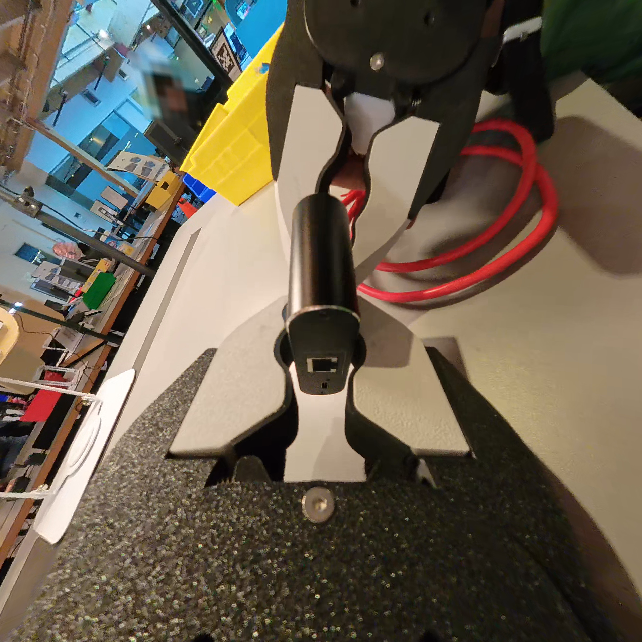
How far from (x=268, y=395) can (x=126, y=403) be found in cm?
44.2

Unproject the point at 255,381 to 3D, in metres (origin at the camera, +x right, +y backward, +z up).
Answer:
(-0.019, -0.080, -0.018)

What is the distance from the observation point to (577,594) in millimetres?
43

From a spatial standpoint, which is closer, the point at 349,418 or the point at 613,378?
the point at 349,418

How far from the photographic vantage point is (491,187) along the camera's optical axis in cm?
17.4

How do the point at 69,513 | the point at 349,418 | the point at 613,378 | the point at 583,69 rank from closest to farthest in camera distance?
the point at 349,418, the point at 613,378, the point at 583,69, the point at 69,513

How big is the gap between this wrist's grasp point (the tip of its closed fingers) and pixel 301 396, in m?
0.084

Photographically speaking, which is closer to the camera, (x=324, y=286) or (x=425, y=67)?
(x=324, y=286)

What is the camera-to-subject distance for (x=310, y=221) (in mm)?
90

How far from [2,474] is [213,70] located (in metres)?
2.264

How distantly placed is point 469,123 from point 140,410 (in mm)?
443

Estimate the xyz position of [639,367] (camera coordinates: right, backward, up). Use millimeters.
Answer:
(116, -98, -17)

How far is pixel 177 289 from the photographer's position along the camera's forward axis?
1.672 ft

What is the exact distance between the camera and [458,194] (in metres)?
0.188

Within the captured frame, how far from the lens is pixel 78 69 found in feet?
16.255

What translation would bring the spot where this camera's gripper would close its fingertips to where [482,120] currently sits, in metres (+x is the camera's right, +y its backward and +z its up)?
(0.123, -0.062, 0.142)

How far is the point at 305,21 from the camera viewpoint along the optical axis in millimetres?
113

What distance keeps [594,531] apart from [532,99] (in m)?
0.221

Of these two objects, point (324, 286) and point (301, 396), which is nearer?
point (324, 286)

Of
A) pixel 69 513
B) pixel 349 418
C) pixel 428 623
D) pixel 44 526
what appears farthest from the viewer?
pixel 44 526

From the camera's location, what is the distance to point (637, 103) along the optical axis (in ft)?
0.505

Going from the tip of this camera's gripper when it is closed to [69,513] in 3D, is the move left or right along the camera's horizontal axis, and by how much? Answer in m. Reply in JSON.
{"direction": "left", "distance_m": 0.319}

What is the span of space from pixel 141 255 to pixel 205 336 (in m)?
1.842

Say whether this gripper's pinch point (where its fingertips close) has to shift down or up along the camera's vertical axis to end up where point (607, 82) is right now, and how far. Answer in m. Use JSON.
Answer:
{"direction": "up", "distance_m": 0.139}

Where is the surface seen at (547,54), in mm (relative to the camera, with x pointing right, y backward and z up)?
(143, -170, 169)

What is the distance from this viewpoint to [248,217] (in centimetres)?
44.3

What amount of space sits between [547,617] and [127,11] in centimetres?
805.0
